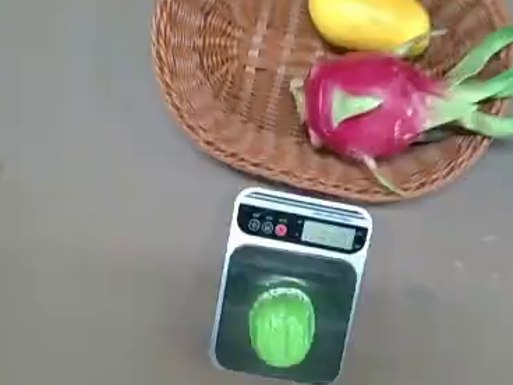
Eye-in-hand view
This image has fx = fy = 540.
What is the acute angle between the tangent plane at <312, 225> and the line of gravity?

approx. 89 degrees

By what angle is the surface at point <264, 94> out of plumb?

approx. 86 degrees

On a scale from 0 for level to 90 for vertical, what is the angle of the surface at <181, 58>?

approx. 68 degrees

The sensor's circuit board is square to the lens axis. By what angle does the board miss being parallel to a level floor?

approx. 5 degrees

